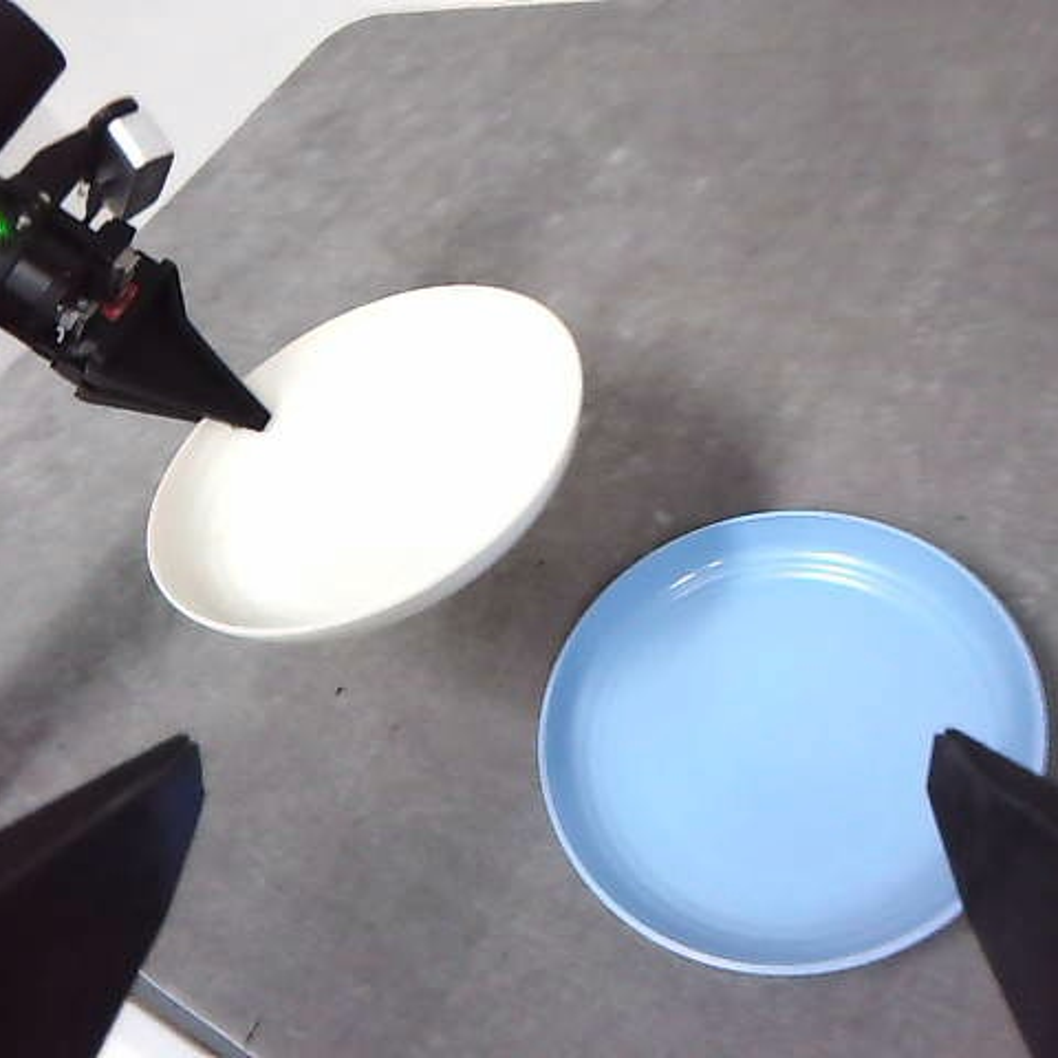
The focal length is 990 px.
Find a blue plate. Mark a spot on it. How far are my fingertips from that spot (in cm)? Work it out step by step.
Where the fingertips would meet: at (572, 764), depth ≈ 12.3 cm
Blue plate: at (794, 737), depth ≈ 40.9 cm
Forward = object depth − fingertip depth = 40.9 − 12.3 = 28.6 cm
Right of the fingertips ≈ 9.4 cm
Down from the fingertips ≈ 5.7 cm
Straight-line distance = √(forward² + right² + down²) = √(28.6² + 9.4² + 5.7²) = 30.6 cm
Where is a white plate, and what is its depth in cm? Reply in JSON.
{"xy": [371, 461], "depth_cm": 44.8}
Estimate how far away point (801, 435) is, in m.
0.506
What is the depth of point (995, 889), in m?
0.105
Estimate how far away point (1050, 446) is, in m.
0.456
